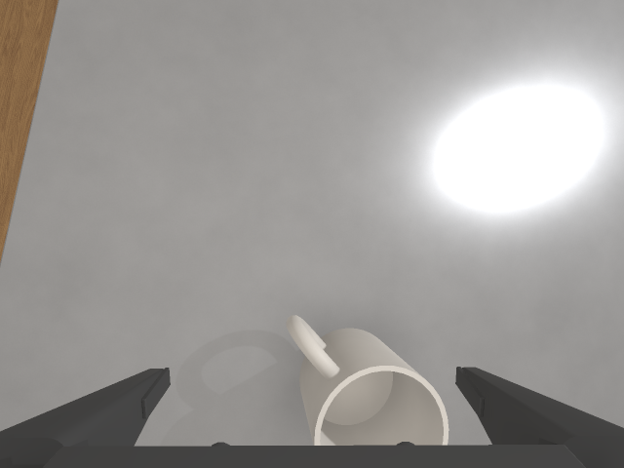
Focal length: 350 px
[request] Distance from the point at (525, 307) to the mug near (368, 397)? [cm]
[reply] 15.0 cm.
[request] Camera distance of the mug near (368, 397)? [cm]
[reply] 26.8 cm.
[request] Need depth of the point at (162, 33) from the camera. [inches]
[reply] 10.1 in.
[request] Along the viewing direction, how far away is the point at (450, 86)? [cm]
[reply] 28.6 cm.
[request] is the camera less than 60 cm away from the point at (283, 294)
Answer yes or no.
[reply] Yes.
